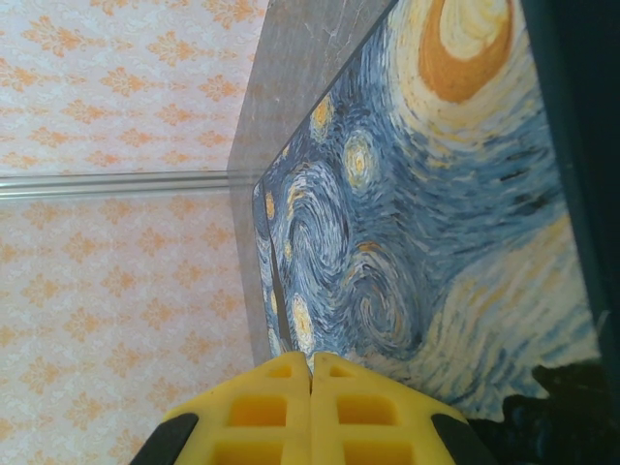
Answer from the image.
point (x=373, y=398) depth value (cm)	7.1
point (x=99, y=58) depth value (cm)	45.7
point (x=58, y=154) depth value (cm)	64.0
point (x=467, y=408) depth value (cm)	7.4
